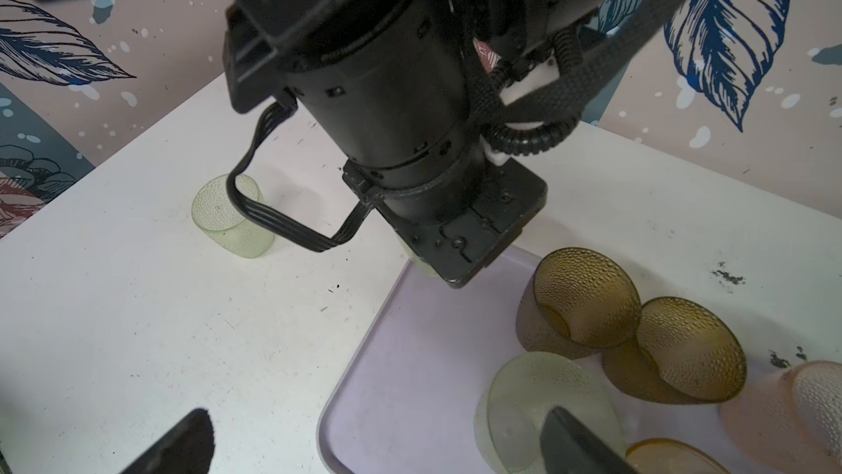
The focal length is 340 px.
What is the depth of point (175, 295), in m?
0.39
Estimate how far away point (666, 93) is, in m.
0.42
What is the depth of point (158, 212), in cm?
45.7
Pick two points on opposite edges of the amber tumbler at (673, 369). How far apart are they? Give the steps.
True size ~ 8.0 cm
Edges: (648, 400), (717, 317)
Size in pixels = sqrt((717 - 648)**2 + (400 - 317)**2) = 108 px
